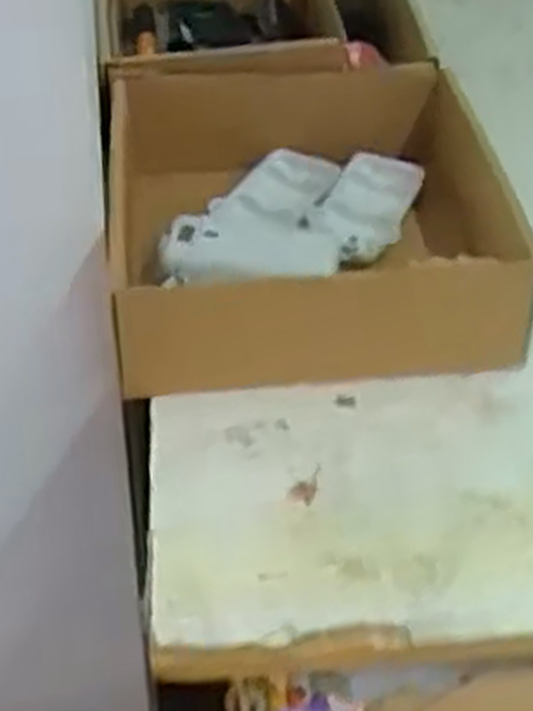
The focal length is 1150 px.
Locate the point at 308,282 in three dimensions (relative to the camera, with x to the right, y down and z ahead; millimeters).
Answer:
(20, -34, 538)

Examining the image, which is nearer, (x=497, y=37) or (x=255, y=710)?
(x=255, y=710)

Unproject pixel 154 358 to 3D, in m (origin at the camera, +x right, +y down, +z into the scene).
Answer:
(-0.052, 0.001, 0.553)

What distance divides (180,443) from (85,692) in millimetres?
332

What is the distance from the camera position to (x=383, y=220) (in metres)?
0.662

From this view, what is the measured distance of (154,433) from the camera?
556 millimetres

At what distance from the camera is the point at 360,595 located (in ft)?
1.619

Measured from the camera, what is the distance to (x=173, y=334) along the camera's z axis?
54.5 cm

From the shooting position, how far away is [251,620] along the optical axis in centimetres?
48.5

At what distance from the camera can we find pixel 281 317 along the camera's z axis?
548 millimetres

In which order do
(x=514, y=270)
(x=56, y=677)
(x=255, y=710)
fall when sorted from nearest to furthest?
1. (x=255, y=710)
2. (x=514, y=270)
3. (x=56, y=677)

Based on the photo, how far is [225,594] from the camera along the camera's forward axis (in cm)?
49.6

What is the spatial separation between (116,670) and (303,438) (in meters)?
0.323

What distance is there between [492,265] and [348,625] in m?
0.175

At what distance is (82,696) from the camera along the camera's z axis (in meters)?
0.821

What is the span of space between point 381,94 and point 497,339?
18.8 cm

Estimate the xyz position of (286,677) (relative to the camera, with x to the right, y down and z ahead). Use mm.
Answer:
(9, 127, 490)

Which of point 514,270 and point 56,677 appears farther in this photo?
point 56,677

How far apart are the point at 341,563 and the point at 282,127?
284mm

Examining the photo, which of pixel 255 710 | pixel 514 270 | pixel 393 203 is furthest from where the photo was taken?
pixel 393 203

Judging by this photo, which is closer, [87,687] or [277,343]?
[277,343]

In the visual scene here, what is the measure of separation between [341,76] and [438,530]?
28.2cm

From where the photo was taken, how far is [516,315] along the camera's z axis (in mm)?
556
